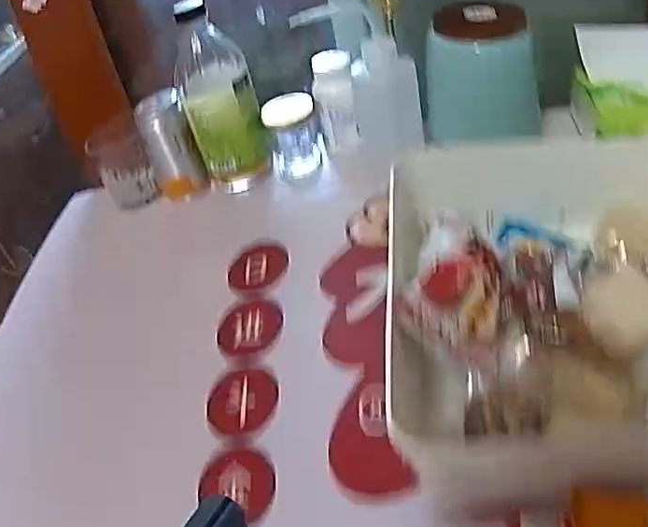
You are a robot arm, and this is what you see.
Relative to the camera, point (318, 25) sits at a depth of 576 mm.
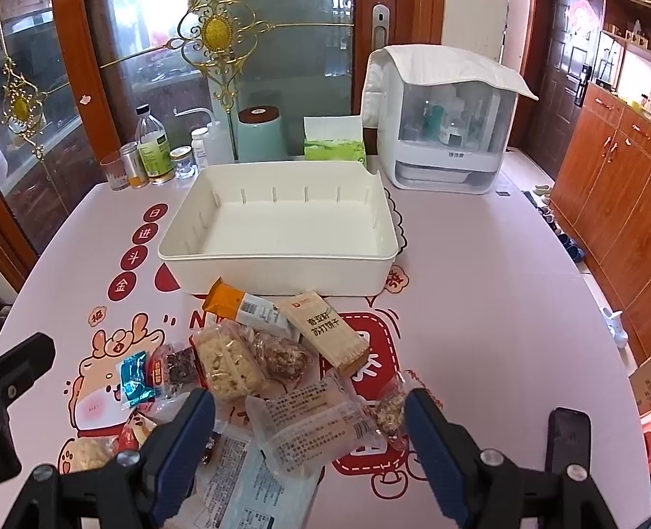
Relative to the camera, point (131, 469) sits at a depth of 61 mm.
